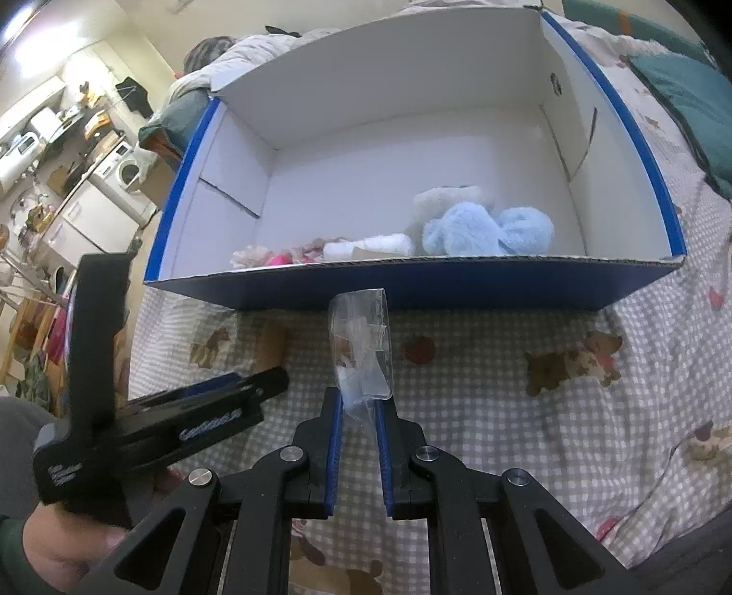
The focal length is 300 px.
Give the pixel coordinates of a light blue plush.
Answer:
(487,228)

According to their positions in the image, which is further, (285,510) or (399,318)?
(399,318)

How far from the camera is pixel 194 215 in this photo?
234 mm

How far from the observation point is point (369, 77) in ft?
0.77

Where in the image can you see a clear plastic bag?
[362,346]

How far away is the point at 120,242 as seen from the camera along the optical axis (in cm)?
195.9

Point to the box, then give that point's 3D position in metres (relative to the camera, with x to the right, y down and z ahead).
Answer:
(410, 283), at (0.022, -0.007, 0.144)

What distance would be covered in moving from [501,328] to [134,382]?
1.340 feet

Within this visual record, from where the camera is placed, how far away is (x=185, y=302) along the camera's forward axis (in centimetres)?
32.3

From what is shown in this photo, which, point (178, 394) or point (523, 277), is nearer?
point (523, 277)

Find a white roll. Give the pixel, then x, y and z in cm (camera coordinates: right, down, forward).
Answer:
(369, 245), at (0.3, -3.8, 21.2)

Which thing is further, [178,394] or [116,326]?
[178,394]

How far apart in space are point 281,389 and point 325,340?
0.178 ft

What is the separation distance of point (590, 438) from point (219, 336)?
1.018 feet

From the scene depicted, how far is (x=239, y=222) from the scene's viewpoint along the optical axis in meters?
0.29

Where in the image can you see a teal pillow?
(694, 110)

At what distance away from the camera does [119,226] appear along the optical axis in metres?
1.94

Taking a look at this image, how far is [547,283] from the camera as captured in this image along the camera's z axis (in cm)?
12.0

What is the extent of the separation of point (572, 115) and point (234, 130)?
1.100 feet

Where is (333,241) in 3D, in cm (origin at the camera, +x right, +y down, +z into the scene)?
(-2.9, -5.0, 25.9)

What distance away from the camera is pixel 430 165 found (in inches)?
9.96

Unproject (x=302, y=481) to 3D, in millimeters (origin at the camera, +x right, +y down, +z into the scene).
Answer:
(-17, 49, 67)
